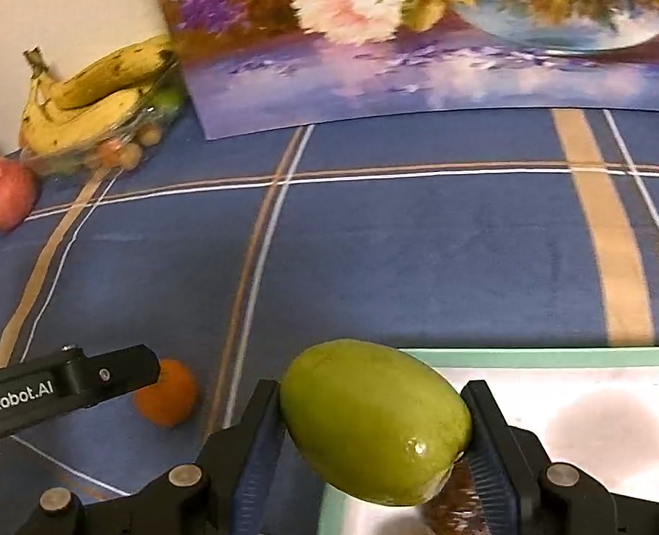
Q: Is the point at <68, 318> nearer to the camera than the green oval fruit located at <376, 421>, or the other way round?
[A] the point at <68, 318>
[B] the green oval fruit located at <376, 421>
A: [B] the green oval fruit located at <376, 421>
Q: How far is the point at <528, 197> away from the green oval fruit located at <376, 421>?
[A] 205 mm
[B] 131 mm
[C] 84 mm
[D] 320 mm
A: [A] 205 mm
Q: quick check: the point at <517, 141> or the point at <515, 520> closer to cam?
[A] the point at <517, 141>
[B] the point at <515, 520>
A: [B] the point at <515, 520>
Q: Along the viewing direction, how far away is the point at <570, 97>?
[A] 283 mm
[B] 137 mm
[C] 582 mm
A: [A] 283 mm
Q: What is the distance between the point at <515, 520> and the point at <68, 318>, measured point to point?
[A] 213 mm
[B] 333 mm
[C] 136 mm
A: [B] 333 mm
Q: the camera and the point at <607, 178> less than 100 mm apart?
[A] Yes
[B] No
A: [B] No
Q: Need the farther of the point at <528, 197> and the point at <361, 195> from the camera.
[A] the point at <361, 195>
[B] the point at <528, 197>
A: [A] the point at <361, 195>
